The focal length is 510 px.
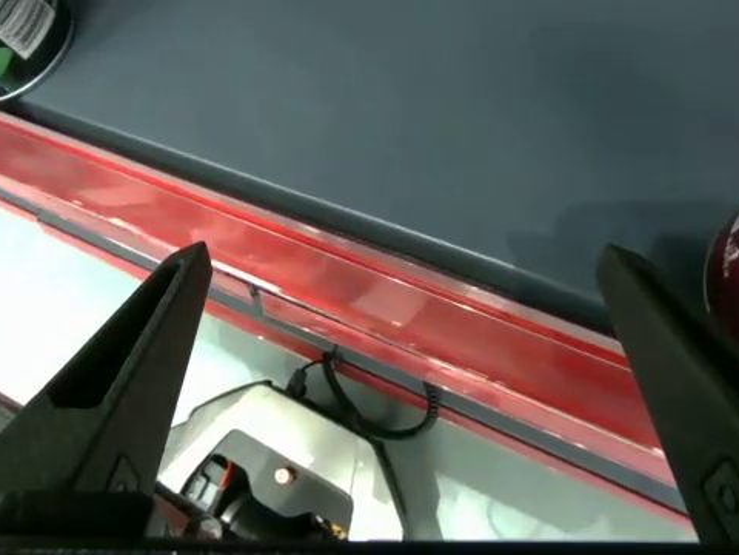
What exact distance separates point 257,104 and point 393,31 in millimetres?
60

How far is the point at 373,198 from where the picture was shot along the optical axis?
176 millimetres

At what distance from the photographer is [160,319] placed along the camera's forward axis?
0.310 feet

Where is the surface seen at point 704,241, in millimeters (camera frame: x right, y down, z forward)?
(100, -11, 152)

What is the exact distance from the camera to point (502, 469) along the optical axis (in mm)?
972

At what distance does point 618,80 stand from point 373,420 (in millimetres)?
947

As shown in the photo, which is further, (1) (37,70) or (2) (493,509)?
(2) (493,509)

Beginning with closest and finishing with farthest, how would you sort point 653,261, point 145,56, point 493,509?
point 653,261, point 145,56, point 493,509

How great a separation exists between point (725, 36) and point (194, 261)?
185 mm

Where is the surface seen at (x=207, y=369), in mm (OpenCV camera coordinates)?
(-369, 210, 1148)

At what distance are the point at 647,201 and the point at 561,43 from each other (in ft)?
0.216

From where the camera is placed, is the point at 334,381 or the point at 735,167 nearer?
the point at 735,167

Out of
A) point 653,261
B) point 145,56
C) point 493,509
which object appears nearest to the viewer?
point 653,261

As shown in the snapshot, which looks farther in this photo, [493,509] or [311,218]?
[493,509]

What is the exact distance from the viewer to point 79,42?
229 mm

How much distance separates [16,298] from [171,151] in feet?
4.618

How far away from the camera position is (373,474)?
2.753 ft

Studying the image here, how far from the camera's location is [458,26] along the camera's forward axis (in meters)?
0.191

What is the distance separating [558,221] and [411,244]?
0.047 m

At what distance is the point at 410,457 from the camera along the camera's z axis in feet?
3.334

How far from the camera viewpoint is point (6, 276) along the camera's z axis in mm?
1334

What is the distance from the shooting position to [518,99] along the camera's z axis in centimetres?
17.8

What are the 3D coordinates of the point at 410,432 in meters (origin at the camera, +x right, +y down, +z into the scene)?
(0.082, 0.310, 1.011)
